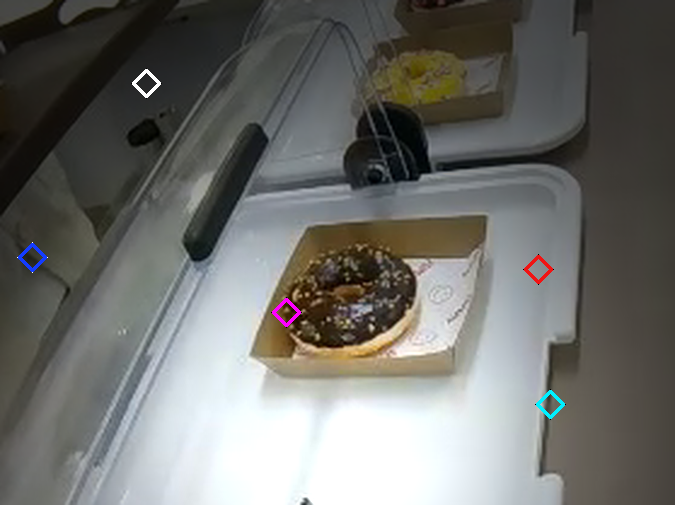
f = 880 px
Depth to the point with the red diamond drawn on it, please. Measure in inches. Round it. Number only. 23
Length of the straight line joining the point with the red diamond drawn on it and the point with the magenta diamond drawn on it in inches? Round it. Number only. 7
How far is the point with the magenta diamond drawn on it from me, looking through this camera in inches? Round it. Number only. 23
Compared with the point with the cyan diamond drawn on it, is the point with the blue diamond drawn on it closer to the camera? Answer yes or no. no
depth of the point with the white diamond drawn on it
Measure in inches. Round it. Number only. 76
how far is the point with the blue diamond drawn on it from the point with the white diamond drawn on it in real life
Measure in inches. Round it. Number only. 45
